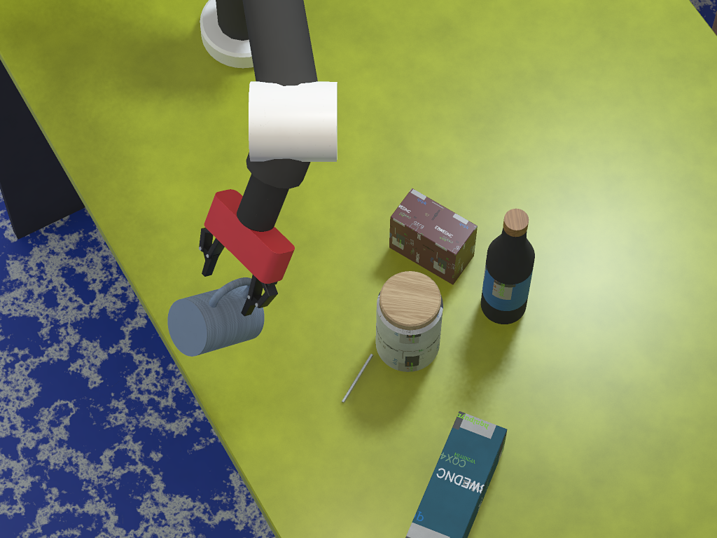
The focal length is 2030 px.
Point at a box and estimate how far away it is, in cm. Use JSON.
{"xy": [432, 236], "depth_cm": 260.1}
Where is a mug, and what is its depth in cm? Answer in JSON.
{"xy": [213, 319], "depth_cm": 243.5}
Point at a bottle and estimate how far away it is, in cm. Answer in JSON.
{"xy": [508, 271], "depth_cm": 251.2}
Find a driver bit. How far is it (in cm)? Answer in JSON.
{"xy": [357, 378], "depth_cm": 259.9}
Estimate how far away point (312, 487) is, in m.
2.54
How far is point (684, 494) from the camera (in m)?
2.53
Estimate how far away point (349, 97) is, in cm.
279.8
